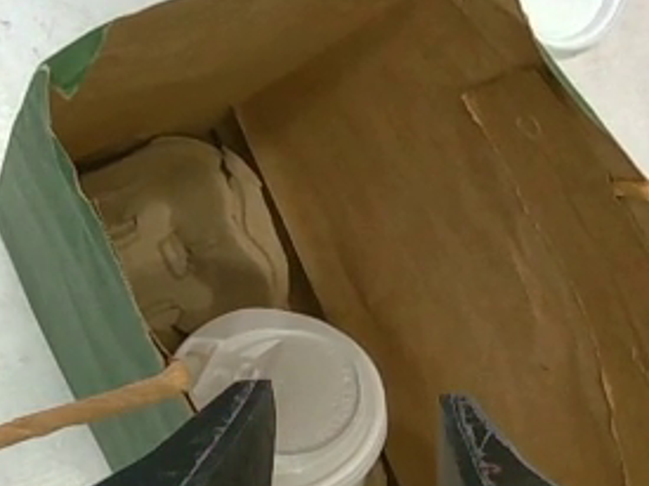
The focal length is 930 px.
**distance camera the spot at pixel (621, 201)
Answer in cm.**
23.4

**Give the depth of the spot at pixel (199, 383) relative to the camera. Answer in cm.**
35.2

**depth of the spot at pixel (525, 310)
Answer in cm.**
30.1

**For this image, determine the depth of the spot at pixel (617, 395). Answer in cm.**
27.5

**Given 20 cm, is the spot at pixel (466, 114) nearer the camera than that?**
no

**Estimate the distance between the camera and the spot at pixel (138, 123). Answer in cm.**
33.6

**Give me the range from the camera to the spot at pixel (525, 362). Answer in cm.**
31.2

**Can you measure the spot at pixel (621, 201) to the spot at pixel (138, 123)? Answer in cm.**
17.7

